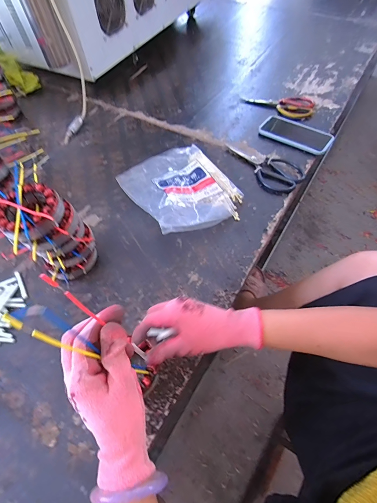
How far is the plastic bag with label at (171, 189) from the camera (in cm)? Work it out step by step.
Edge pixels: (116, 177), (239, 219)
Physical span across the view ≈ 27.0 cm
Span in pixels = √((239 - 116)² + (219 - 177)²) = 130 px
Focal length ≈ 280 px
Distance from the camera = focal length × physical span / span in pixels = 280 × 27.0 / 130 = 58.2 cm
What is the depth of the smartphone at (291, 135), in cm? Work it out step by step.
Edge pixels: (262, 123), (330, 147)
Physical span across the view ≈ 17.8 cm
Span in pixels = √((330 - 262)² + (147 - 123)²) = 72 px
Distance from the camera = focal length × physical span / span in pixels = 280 × 17.8 / 72 = 69.2 cm
